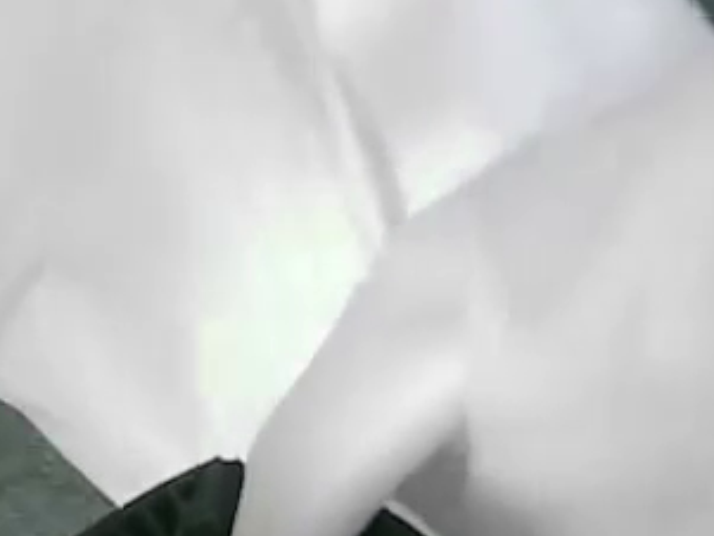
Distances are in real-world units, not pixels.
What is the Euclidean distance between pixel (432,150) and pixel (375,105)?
~1.1 cm

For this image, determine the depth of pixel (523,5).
~16.2 cm

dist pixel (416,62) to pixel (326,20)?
~1.4 cm

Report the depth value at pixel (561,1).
~16.2 cm

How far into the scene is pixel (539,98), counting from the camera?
~16.0 cm

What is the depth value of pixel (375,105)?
~15.7 cm

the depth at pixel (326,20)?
~15.5 cm

